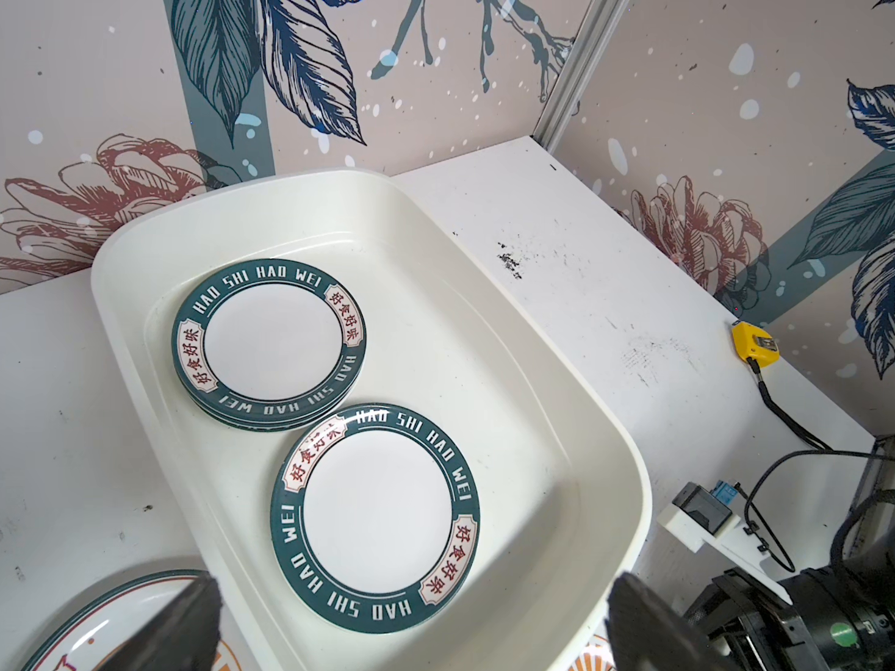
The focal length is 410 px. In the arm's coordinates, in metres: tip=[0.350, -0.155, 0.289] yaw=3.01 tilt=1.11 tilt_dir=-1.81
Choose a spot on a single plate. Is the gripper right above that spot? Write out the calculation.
Single plate: at (375, 513)
Going straight down, the gripper lands at: (337, 650)
Error right in the image ~ 0.023 m
Error up in the image ~ 0.094 m
Image right, in the arm's axes = (cos(yaw), sin(yaw)) = (cos(3.01), sin(3.01)) = (-0.991, 0.131)
Image up, in the arm's axes = (-sin(yaw), cos(yaw)) = (-0.131, -0.991)
Move = error right * image right + error up * image up = 0.023 * (-0.991, 0.131) + 0.094 * (-0.131, -0.991) = (-0.035, -0.090) m
Goal = tip + move = (0.350, -0.155) + (-0.035, -0.090) = (0.315, -0.245) m
Length of the move = sqrt((-0.035)**2 + (-0.090)**2) = 0.097 m
Lined up (within 0.02 m)? 0.097 >= 0.02, so no
